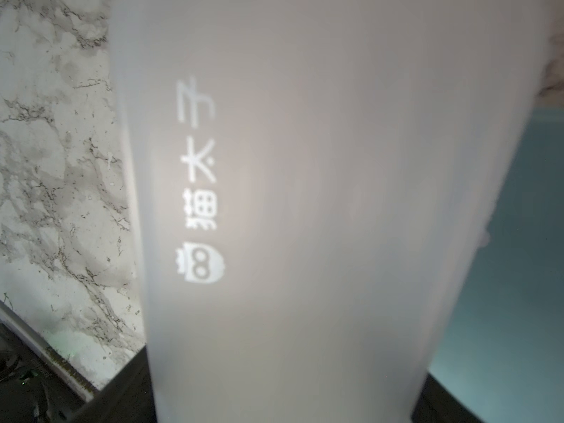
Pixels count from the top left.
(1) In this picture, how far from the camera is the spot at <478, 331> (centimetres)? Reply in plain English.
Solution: It's 12.6 centimetres away.
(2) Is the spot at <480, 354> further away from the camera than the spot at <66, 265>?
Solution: No
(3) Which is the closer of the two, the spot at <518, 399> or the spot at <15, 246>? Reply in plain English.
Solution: The spot at <518, 399> is the nearer one.
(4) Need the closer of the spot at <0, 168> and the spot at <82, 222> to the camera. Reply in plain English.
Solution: The spot at <82, 222>, it seems.
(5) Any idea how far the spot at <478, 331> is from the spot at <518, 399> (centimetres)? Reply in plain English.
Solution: The distance is about 3.2 centimetres.
